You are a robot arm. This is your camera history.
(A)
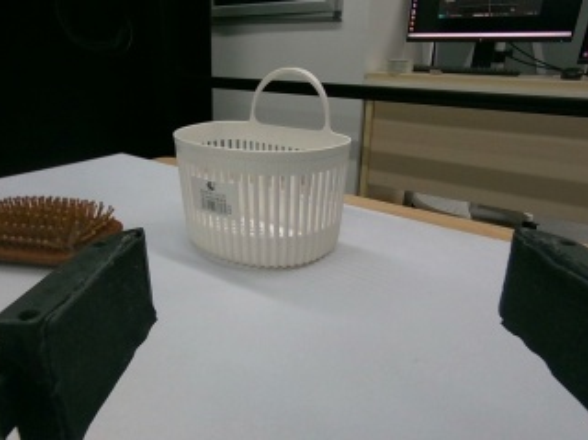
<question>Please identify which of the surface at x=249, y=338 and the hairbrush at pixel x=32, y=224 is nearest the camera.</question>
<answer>The surface at x=249, y=338.</answer>
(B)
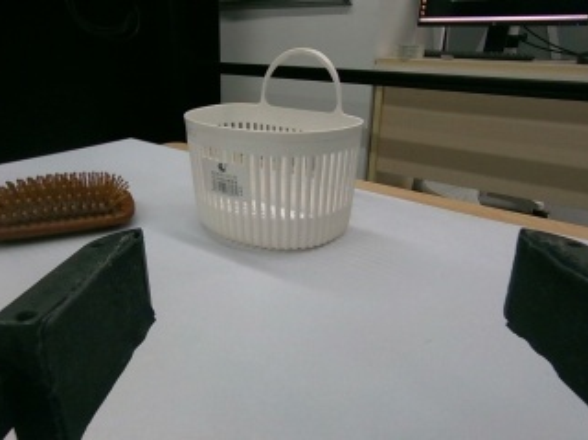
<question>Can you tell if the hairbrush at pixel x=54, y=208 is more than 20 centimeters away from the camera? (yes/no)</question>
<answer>Yes.</answer>
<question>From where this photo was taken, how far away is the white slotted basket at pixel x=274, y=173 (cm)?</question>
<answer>29.9 centimeters.</answer>
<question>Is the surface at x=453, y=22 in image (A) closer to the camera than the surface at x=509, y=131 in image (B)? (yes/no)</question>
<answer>No.</answer>
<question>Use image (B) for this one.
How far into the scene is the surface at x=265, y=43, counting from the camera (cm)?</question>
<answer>161.8 centimeters.</answer>
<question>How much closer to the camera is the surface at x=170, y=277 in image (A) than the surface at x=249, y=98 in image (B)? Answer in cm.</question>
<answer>146.5 centimeters.</answer>
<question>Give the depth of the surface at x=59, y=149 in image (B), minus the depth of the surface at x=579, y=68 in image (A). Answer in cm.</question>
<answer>18.9 centimeters.</answer>
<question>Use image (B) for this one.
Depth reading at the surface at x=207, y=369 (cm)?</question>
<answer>20.9 centimeters.</answer>
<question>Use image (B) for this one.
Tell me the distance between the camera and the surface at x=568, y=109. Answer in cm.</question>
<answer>117.4 centimeters.</answer>
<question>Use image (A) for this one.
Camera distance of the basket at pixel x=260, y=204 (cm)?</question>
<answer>30.6 centimeters.</answer>
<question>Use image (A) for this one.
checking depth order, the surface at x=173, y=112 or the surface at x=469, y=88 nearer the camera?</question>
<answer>The surface at x=469, y=88.</answer>
